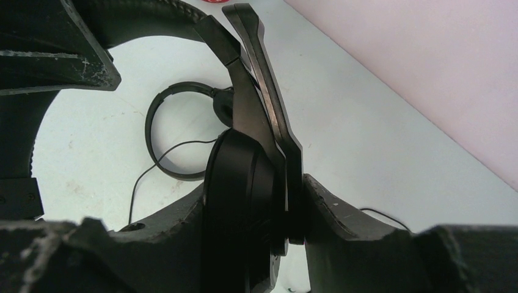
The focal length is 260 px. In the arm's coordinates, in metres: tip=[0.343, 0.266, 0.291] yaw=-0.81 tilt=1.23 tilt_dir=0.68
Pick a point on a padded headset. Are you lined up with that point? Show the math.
Padded headset: pixel (241, 184)
Where the gripper would land if lowered straight down: (259, 178)
Offset right in the image: about -0.016 m
Offset up in the image: about -0.012 m
Image right, in the arm's axes = (cos(yaw), sin(yaw)) = (cos(-0.81), sin(-0.81)) = (0.689, -0.724)
Image up, in the arm's axes = (-sin(yaw), cos(yaw)) = (0.724, 0.689)
Move = offset right * image right + offset up * image up = -0.016 * (0.689, -0.724) + (-0.012) * (0.724, 0.689) = (-0.020, 0.003) m
New position = tip + move = (0.343, 0.266) + (-0.020, 0.003) = (0.323, 0.269) m
Length of the move = sqrt((-0.020)^2 + 0.003^2) = 0.02022 m
Lined up (within 0.02 m)? 0.02022 >= 0.02, so no
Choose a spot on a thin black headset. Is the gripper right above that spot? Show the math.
Thin black headset: pixel (160, 104)
Where the gripper would land if lowered straight down: (259, 178)
Offset right in the image: about -0.113 m
Offset up in the image: about 0.183 m
Image right, in the arm's axes = (cos(yaw), sin(yaw)) = (cos(-0.81), sin(-0.81)) = (0.689, -0.724)
Image up, in the arm's axes = (-sin(yaw), cos(yaw)) = (0.724, 0.689)
Move = offset right * image right + offset up * image up = -0.113 * (0.689, -0.724) + 0.183 * (0.724, 0.689) = (0.055, 0.208) m
New position = tip + move = (0.343, 0.266) + (0.055, 0.208) = (0.398, 0.474) m
Length of the move = sqrt(0.055^2 + 0.208^2) = 0.215 m
Lined up (within 0.02 m)? 0.215 >= 0.02, so no
